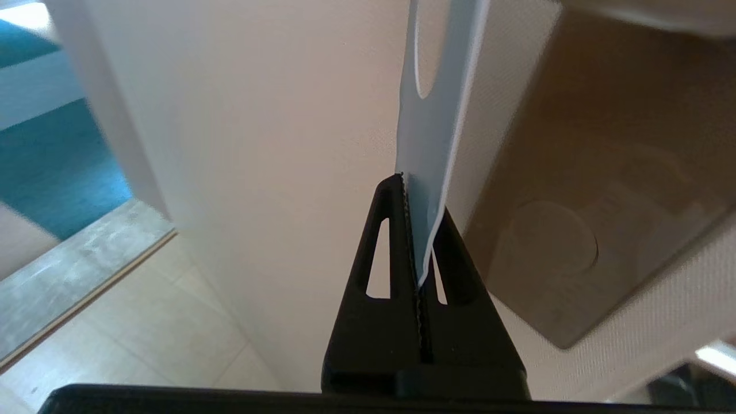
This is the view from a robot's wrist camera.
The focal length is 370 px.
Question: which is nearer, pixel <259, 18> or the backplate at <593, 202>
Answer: The backplate at <593, 202>

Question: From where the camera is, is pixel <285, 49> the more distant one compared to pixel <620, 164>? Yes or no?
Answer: Yes

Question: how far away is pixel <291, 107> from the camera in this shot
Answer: Around 28.7 cm

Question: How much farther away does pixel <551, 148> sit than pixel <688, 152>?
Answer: Around 3.0 cm

